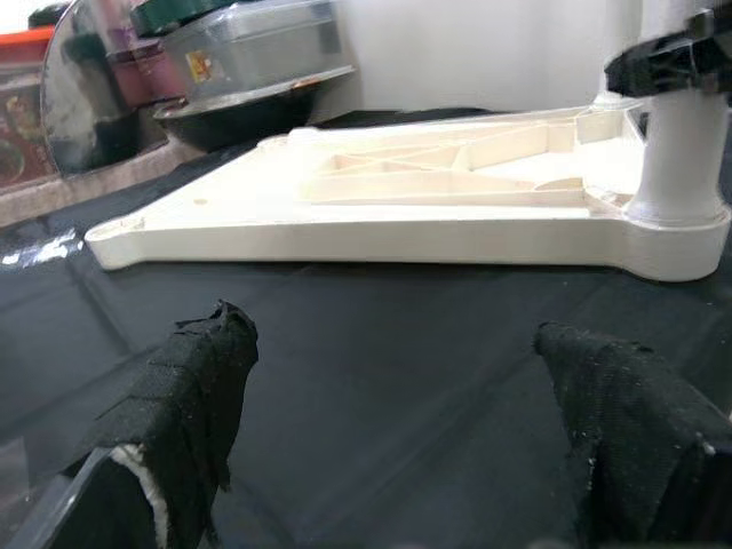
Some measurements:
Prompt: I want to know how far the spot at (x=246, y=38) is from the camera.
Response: It's 78.8 cm away.

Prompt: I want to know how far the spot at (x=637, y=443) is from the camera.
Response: It's 6.9 cm away.

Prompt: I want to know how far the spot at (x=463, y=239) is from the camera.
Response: It's 31.9 cm away.

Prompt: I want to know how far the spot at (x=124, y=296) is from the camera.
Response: It's 39.4 cm away.

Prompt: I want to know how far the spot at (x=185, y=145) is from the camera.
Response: It's 90.6 cm away.

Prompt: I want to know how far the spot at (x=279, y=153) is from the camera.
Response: It's 64.1 cm away.

